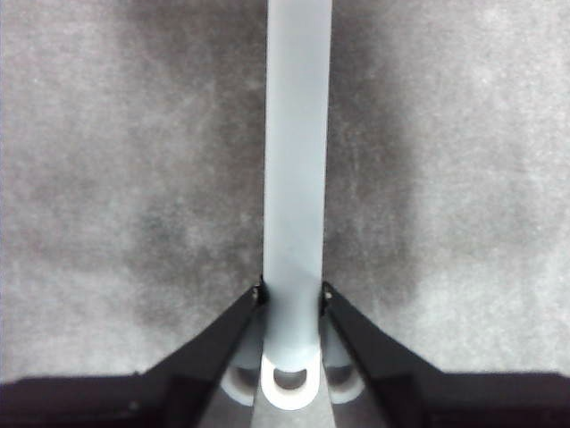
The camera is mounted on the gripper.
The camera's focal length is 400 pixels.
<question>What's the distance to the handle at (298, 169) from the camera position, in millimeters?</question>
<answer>About 112 mm.</answer>
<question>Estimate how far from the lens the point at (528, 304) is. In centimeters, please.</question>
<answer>About 15 cm.</answer>
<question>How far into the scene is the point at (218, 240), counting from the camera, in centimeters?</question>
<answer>About 14 cm.</answer>
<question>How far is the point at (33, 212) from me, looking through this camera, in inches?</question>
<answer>About 5 in.</answer>
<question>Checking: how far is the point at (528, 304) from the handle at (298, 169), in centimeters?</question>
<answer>About 10 cm.</answer>
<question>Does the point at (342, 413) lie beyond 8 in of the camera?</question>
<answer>No.</answer>
